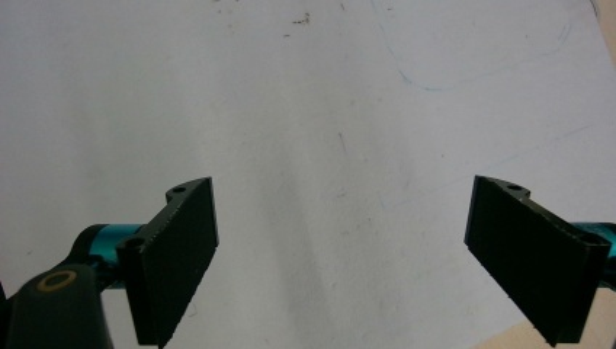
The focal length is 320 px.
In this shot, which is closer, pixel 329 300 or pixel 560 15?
pixel 329 300

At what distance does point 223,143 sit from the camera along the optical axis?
22.4cm

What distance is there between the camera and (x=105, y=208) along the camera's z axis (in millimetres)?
208

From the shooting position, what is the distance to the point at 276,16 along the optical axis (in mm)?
238

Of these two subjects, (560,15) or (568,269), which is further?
(560,15)

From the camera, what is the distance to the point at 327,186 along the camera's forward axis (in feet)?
0.763

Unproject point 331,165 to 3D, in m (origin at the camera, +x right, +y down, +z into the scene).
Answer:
(0.018, -0.007, 0.235)

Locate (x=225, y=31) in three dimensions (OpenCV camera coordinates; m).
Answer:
(-0.060, -0.105, 0.231)

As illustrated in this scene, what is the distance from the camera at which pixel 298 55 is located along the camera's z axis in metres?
0.238

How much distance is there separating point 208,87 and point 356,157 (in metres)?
0.119

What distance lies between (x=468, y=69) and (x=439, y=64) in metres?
0.026

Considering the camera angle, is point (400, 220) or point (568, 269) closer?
point (568, 269)

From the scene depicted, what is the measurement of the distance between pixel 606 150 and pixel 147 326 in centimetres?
36.6

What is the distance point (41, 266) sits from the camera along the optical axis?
0.199 meters

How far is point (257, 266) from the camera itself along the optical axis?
0.722ft

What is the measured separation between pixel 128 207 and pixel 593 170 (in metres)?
0.373

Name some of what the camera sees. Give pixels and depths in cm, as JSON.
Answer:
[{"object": "white table cover", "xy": [305, 109], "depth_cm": 23.5}]

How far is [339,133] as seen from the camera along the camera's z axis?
23.8 centimetres
